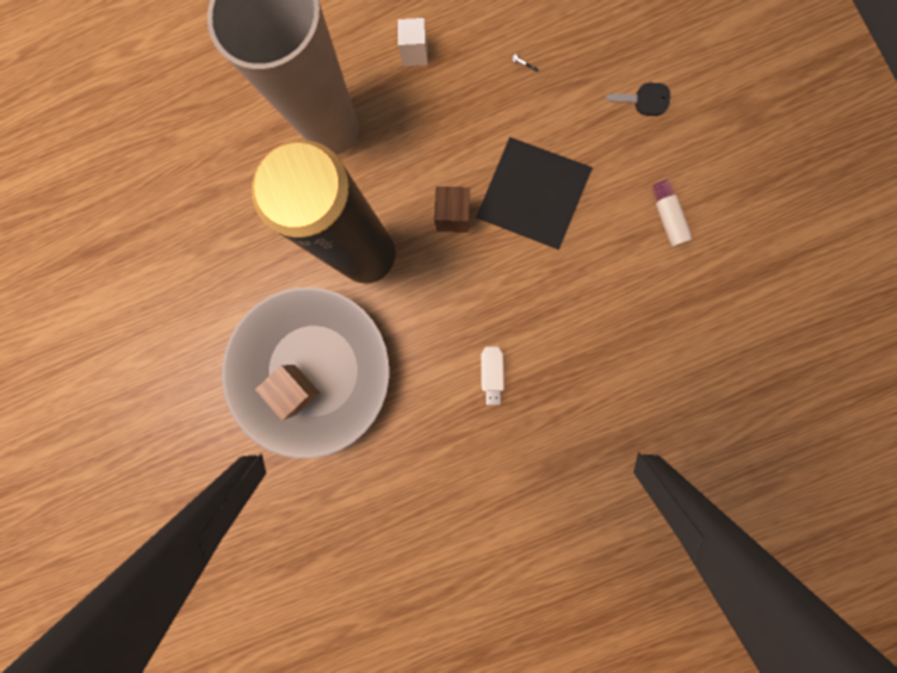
Q: Where do I need to move, side to side and up and down, to be pointing at the tile near (x=534, y=192), in mm? No need to be exact.
A: 75 millimeters to the right and 76 millimeters up
Q: Where do I need to move, side to side and up and down, to be pointing at the can, in mm? No need to be exact.
A: 66 millimeters to the left and 64 millimeters up
Q: Where do I need to move, side to side and up and down, to be pointing at the plug, in mm? No need to be exact.
A: 185 millimeters to the right and 59 millimeters up
